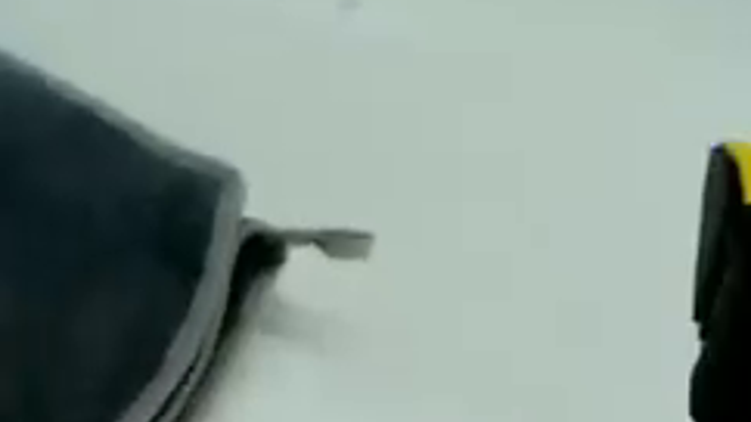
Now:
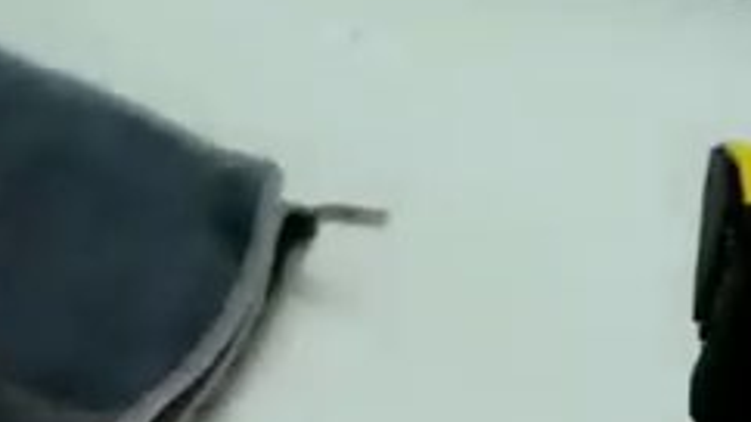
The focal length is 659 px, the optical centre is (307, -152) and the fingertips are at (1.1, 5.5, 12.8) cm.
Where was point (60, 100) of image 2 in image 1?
out of view
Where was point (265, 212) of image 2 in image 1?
[223, 227]
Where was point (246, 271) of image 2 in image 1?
[198, 303]
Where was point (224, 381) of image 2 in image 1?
out of view
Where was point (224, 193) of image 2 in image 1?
[174, 208]
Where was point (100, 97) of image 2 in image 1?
[45, 85]
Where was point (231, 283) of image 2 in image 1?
[175, 325]
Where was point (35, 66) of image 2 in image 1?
out of view
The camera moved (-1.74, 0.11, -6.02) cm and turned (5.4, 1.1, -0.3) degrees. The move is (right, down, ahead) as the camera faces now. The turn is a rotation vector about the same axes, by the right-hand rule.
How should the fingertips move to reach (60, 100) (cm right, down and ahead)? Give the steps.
Match in image 1: out of view, so can't triangulate
Estimated depth: about 29.5 cm
Right of the camera: about -12.3 cm
Down from the camera: about 12.6 cm
From the fingertips = (right, down, depth) - fingertips = (-12.3, 12.6, 29.5) - (1.1, 5.5, 12.8) = (-13.4, 7.1, 16.7) cm
Between the fingers? no
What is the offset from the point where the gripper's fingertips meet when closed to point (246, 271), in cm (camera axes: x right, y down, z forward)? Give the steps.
Match in image 1: (198, 303)
Lens distortion: too large to triangulate
Estimated depth: about 21.9 cm
Right of the camera: about -2.4 cm
Down from the camera: about 16.6 cm
From the fingertips = (right, down, depth) - fingertips = (-2.4, 16.6, 21.9) - (1.1, 5.5, 12.8) = (-3.5, 11.1, 9.1) cm
Between the fingers? no
